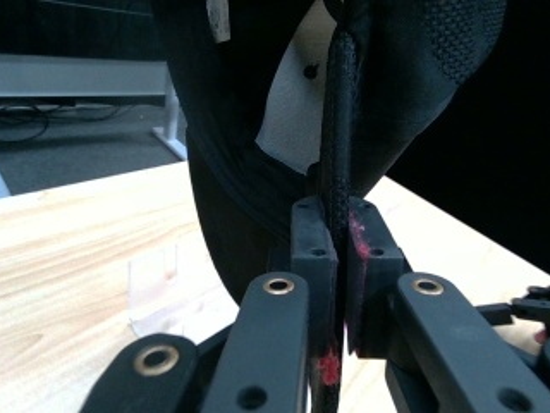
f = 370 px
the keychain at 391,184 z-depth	No keychain in this image.
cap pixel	339,129
